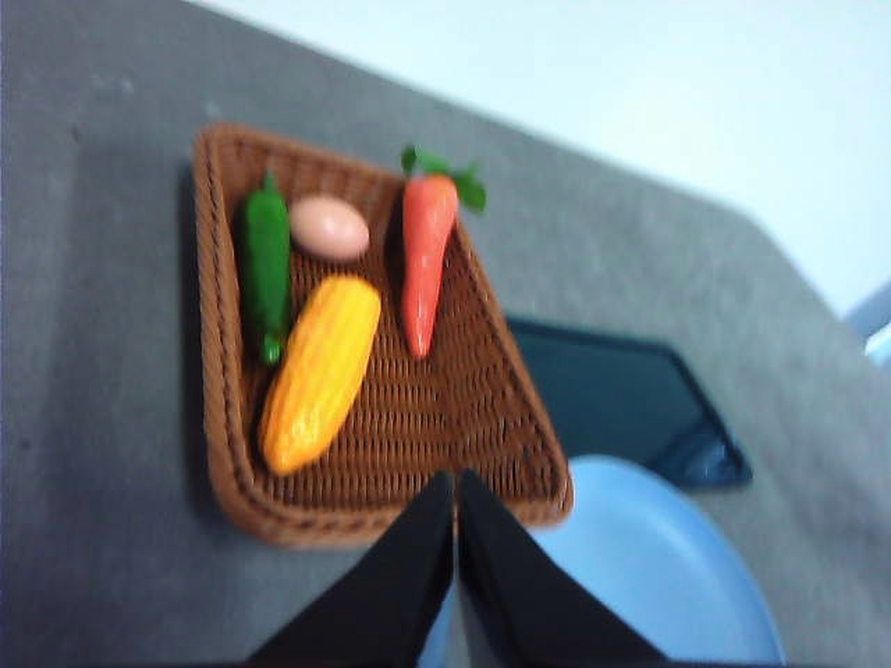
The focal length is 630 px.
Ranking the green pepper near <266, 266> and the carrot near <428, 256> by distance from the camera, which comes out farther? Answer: Of the pair the green pepper near <266, 266> and the carrot near <428, 256>, the one farther out is the carrot.
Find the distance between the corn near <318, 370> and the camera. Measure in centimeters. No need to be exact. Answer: The depth of the corn near <318, 370> is 33 cm.
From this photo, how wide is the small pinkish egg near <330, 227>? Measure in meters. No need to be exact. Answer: For the small pinkish egg near <330, 227>, the width is 0.05 m.
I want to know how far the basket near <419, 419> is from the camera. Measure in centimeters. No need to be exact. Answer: Seen from the camera, the basket near <419, 419> lies at a depth of 41 cm.
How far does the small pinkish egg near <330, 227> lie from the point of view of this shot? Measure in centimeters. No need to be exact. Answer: Relative to the camera, the small pinkish egg near <330, 227> sits at a depth of 43 cm.
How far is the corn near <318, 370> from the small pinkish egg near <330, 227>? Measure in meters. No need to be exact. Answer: The direct distance between the corn near <318, 370> and the small pinkish egg near <330, 227> works out to 0.14 m.
